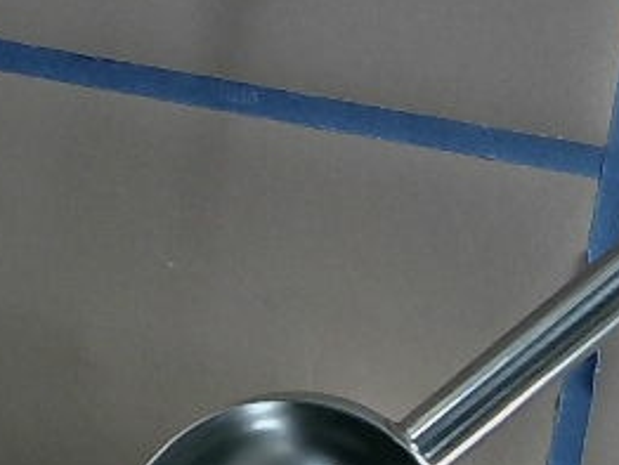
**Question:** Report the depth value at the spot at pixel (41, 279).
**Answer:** 0.345 m.

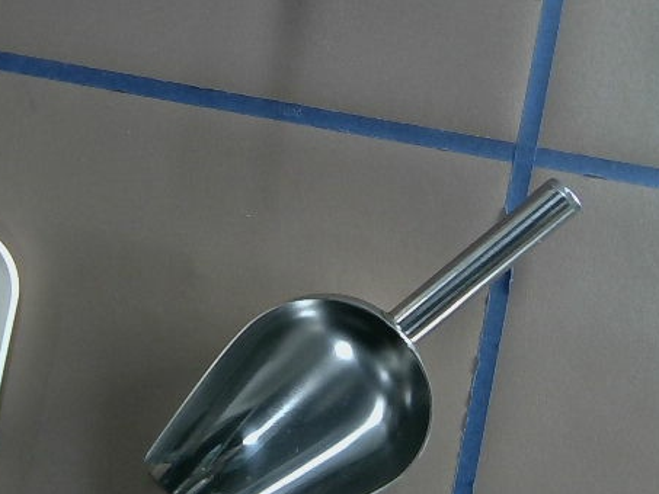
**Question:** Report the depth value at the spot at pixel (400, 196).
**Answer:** 0.350 m.

